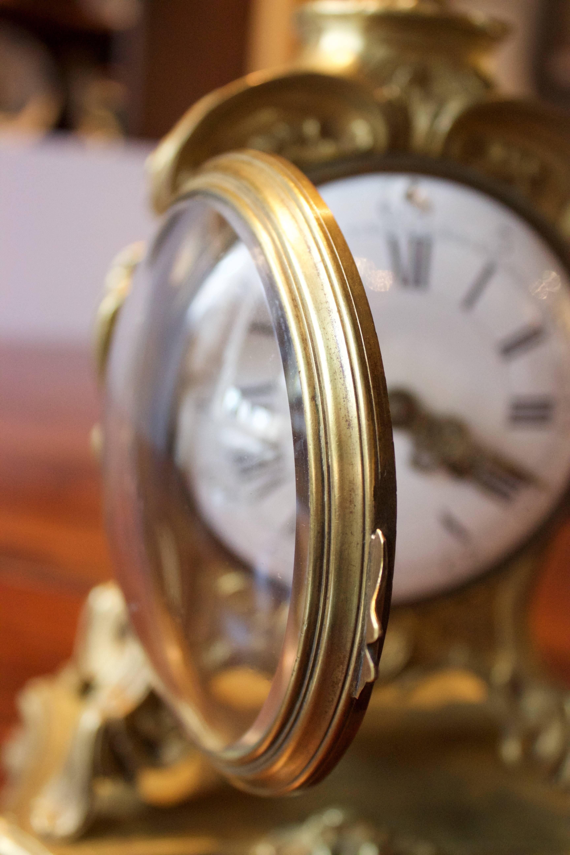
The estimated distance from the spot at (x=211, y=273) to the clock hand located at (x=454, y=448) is 7.2 cm.
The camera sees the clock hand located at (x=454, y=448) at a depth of 32.6 cm.
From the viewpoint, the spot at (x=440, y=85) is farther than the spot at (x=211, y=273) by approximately 5.2 cm.
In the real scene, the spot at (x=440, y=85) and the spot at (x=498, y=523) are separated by 10.7 cm, point to point.
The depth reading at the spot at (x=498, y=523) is 33.6 cm.
